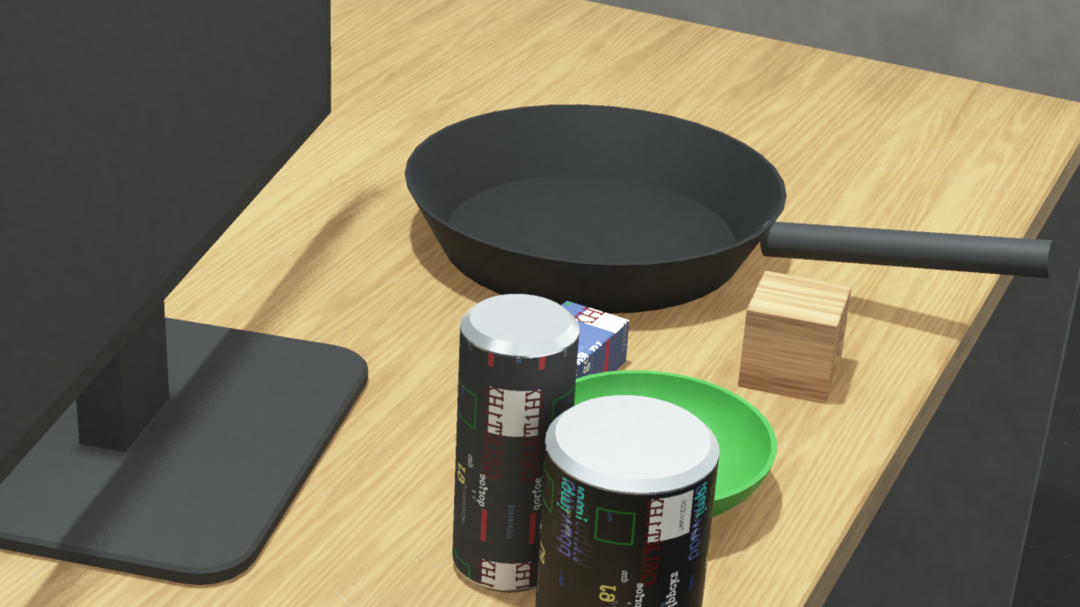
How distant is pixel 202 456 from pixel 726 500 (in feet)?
0.867

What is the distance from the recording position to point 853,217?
1.257 m

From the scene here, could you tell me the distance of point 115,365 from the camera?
92.5cm

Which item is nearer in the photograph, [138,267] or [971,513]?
[138,267]

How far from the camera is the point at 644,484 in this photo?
0.769 meters

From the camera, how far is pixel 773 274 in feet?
3.506

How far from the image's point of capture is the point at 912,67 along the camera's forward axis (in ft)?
4.954

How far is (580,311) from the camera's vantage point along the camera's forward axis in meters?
1.064

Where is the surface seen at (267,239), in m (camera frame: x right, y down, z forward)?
(-0.171, -0.040, 1.186)

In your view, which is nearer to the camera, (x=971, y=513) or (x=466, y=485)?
(x=466, y=485)

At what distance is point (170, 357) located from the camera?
3.389ft

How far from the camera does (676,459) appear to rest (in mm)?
783

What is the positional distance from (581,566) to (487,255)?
347mm

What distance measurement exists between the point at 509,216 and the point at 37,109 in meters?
0.488

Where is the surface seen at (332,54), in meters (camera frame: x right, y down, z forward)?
(-0.162, -0.195, 1.473)

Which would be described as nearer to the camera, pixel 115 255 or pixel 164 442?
pixel 115 255

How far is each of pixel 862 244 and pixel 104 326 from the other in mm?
459

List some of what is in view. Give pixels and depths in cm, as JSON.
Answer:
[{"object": "block", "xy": [794, 336], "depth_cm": 103.0}]
